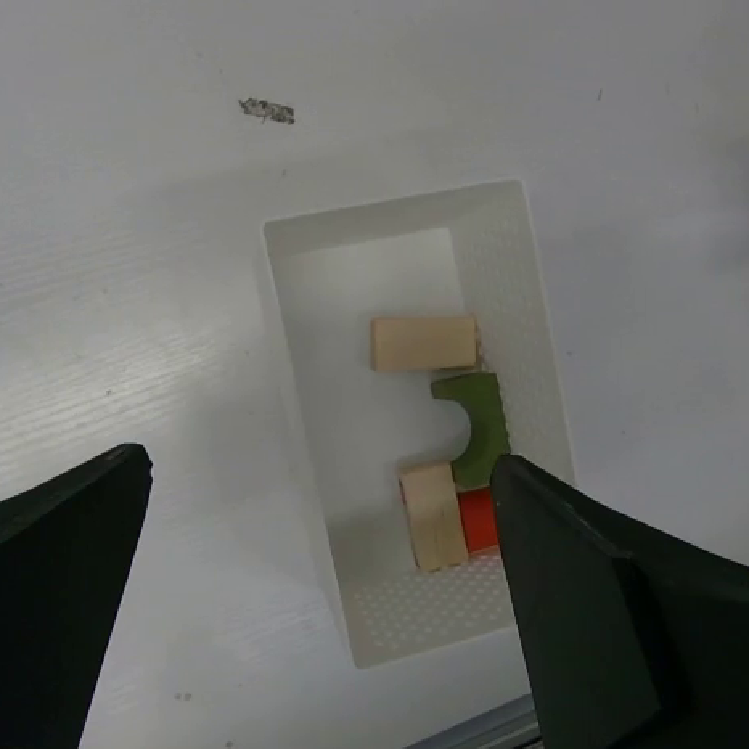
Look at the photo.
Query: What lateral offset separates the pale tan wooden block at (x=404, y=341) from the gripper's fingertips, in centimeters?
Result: right: 3.9cm
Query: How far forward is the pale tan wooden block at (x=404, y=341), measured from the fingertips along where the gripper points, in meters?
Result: 0.164m
